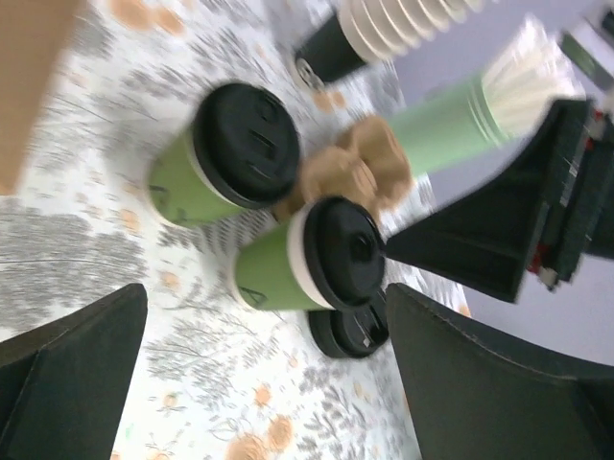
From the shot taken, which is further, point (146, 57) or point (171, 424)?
point (146, 57)

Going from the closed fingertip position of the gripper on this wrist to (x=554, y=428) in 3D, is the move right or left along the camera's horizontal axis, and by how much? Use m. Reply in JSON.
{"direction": "right", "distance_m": 0.051}

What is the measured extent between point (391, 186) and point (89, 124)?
1.103 ft

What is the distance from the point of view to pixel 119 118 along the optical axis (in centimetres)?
33.3

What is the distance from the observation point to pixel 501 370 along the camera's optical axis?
0.08m

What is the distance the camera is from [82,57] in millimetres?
324

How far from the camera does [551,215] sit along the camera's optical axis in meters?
0.22

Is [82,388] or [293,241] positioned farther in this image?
[293,241]

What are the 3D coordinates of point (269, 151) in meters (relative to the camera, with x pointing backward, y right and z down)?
(-0.276, -0.026, -0.052)

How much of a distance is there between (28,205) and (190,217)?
11.0 cm

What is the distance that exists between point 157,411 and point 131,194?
16.9 cm

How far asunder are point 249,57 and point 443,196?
0.44 meters

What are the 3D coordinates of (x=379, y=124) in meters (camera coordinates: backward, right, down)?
(-0.511, 0.087, -0.129)

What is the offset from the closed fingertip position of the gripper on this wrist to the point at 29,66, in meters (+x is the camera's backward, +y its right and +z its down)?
(-0.020, -0.106, -0.091)

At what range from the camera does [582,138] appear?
0.669 feet

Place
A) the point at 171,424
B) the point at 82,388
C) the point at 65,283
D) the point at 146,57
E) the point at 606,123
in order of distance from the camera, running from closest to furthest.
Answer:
1. the point at 82,388
2. the point at 606,123
3. the point at 65,283
4. the point at 171,424
5. the point at 146,57

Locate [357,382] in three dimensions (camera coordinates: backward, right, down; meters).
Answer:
(-0.457, 0.054, 0.168)

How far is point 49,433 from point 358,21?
459 mm

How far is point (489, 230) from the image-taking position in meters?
0.23

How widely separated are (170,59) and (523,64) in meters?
0.41

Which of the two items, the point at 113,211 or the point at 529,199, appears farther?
the point at 113,211

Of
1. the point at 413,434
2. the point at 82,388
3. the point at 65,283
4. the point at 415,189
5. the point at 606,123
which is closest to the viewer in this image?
the point at 82,388

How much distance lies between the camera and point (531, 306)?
723 mm

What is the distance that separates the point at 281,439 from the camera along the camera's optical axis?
0.36 metres

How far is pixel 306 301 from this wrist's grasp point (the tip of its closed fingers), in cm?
16.5

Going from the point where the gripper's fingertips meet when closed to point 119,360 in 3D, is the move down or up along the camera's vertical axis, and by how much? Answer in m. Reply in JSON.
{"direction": "down", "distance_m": 0.018}

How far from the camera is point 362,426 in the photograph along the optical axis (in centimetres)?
44.3
